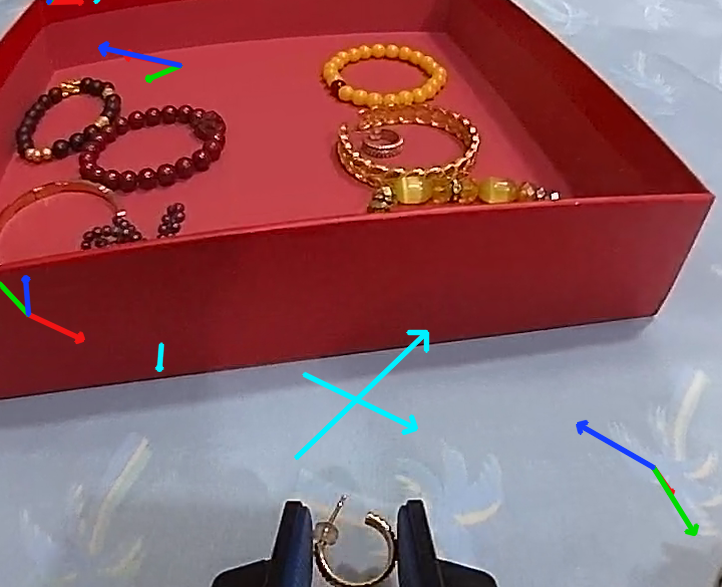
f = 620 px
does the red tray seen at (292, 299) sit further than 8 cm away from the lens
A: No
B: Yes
B

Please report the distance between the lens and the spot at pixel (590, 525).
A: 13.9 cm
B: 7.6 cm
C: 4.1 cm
A

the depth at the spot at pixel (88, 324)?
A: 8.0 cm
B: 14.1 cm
B

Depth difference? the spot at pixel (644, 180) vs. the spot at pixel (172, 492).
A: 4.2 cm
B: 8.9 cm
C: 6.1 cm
A

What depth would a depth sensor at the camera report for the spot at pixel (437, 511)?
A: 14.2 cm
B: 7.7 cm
A

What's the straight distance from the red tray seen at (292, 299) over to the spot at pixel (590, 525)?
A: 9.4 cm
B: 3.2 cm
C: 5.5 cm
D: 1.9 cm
A

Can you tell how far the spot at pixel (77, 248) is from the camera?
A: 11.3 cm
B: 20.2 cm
B

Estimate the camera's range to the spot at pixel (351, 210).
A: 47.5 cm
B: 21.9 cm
B

